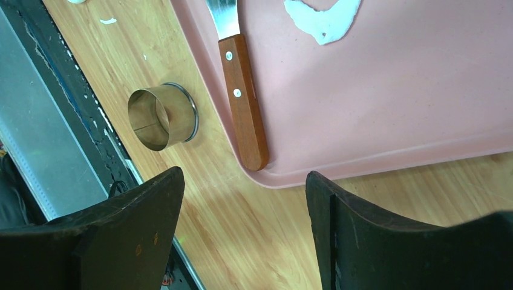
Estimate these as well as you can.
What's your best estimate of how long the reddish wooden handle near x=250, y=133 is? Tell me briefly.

About 4.4 inches, I think.

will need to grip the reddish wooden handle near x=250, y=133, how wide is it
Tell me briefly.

Best guess: 1.0 inches.

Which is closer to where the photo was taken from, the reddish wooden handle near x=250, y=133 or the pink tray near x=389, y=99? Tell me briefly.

The pink tray, it seems.

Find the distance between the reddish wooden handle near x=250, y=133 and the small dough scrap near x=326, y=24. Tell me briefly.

About 3.9 inches apart.

